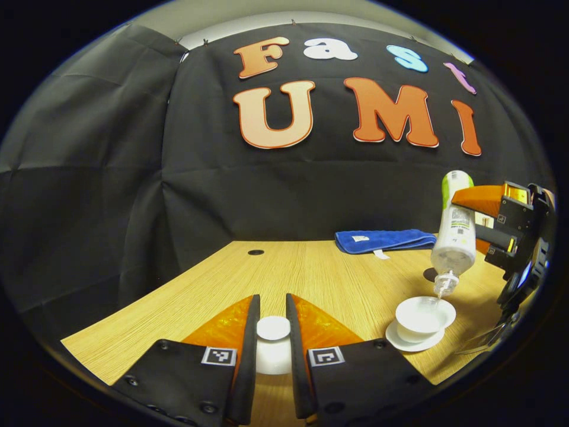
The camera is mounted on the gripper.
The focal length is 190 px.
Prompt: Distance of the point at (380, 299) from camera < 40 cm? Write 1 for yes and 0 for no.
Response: 1

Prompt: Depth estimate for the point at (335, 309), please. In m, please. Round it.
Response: 0.29

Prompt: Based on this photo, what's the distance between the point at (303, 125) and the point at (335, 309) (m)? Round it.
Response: 0.63

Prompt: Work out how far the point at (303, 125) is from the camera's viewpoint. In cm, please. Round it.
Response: 60

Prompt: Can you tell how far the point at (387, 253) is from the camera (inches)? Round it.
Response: 21

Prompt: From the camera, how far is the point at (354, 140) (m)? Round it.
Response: 0.59

